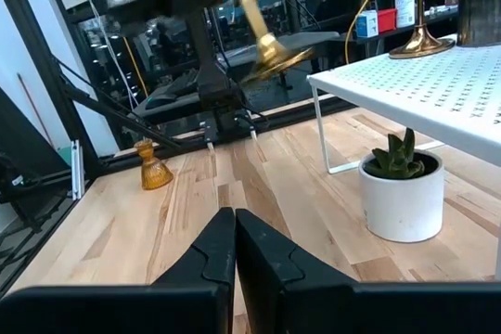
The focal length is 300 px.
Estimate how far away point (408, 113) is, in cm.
22.0
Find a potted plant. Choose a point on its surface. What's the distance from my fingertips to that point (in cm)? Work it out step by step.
Where the fingertips would meet: at (239, 219), depth ≈ 10.9 cm
Potted plant: at (401, 172), depth ≈ 29.1 cm
Forward = object depth - fingertip depth = 29.1 - 10.9 = 18.2 cm
Right of the fingertips ≈ 17.5 cm
Down from the fingertips ≈ -1.5 cm
Distance = sqrt(forward^2 + right^2 + down^2) = sqrt(18.2^2 + 17.5^2 + (-1.5)^2) = 25.3 cm
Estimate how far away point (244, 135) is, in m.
0.745
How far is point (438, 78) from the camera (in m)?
0.269
